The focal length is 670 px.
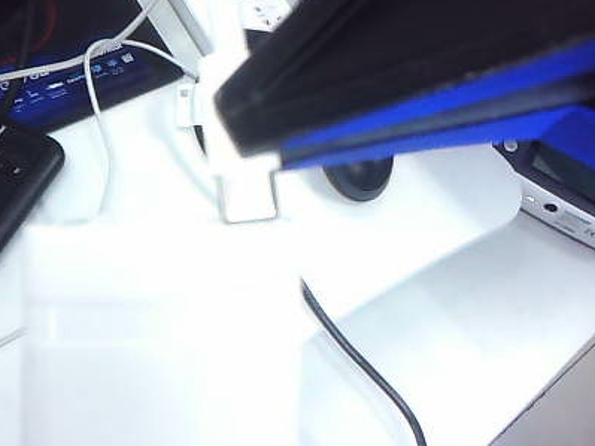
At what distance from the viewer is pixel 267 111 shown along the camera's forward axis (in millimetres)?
101

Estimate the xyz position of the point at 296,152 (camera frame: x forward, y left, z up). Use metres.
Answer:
(0.106, 0.000, 0.011)

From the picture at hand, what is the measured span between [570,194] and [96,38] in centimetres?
42.8

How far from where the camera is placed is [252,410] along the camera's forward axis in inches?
3.64

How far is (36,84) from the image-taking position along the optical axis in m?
0.490

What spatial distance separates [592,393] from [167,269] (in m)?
1.558

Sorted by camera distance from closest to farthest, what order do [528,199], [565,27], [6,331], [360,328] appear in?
[565,27] → [6,331] → [360,328] → [528,199]

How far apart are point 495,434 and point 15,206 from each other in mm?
372

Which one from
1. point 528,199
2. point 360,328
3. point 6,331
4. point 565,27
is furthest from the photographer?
point 528,199

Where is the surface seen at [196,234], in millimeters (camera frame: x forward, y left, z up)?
(93, 14, -2)

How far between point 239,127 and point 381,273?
424 millimetres

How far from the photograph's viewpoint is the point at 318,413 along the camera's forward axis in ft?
1.641

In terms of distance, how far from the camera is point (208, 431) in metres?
0.091

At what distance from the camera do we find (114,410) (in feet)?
0.298

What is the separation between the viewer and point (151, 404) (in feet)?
0.298

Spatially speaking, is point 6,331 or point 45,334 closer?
point 45,334

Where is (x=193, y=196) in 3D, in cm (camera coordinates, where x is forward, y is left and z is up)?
(49.8, 7.8, 2.0)

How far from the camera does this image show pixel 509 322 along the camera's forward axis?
56.2cm

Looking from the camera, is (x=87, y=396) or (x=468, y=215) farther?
(x=468, y=215)

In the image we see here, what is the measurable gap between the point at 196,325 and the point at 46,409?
0.023m

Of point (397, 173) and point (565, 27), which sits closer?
point (565, 27)

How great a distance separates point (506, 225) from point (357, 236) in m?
0.162

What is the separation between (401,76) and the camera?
0.091 meters
